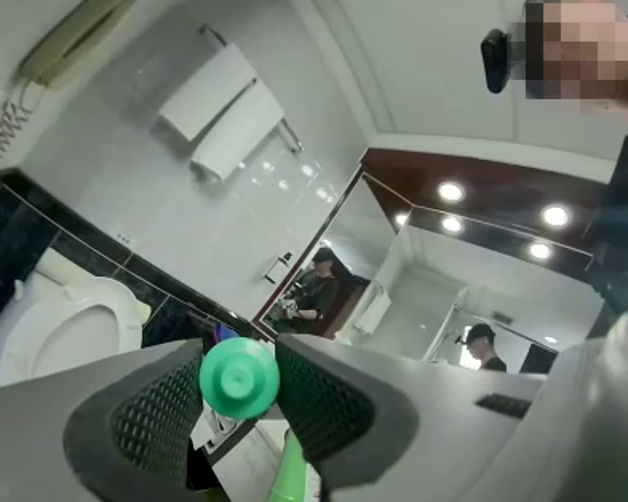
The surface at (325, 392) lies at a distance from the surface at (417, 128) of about 55.8 inches.
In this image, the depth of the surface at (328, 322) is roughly 66.1 inches.
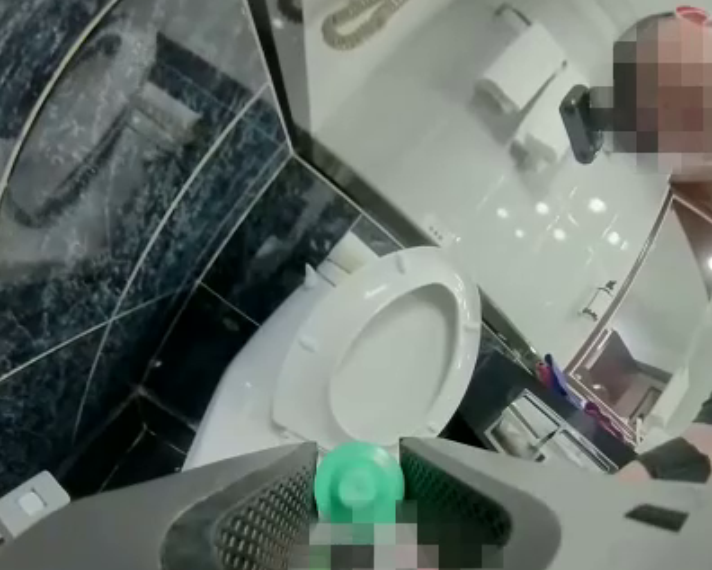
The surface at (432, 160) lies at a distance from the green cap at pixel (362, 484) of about 29.4 inches.
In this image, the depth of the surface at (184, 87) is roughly 7.4 inches.
